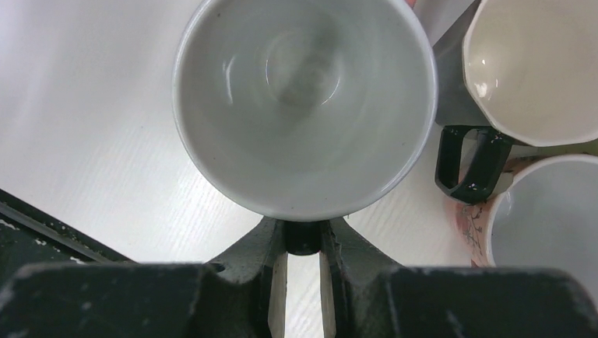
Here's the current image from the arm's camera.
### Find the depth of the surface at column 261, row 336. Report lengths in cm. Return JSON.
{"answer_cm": 6.3}

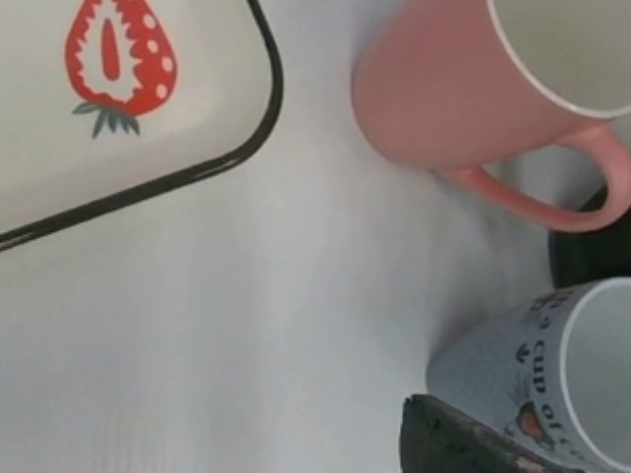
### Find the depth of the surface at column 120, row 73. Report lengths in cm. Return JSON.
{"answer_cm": 34.3}

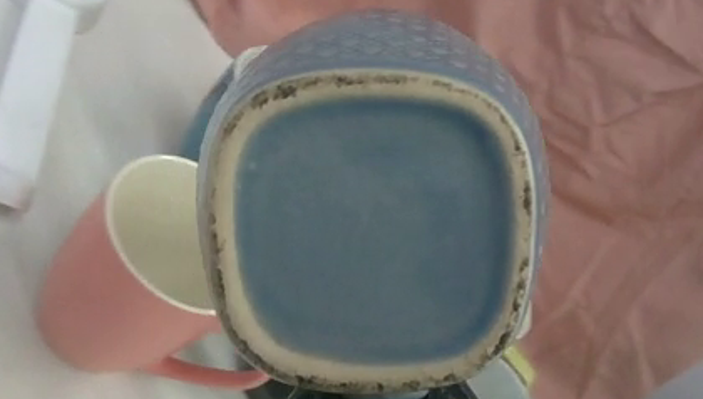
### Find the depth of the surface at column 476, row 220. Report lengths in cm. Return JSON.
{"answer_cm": 9.0}

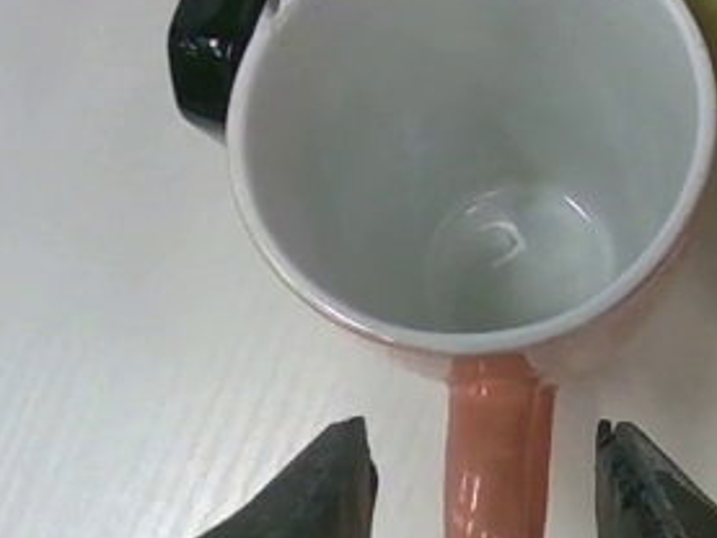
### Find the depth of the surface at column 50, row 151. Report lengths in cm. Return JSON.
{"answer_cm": 32.4}

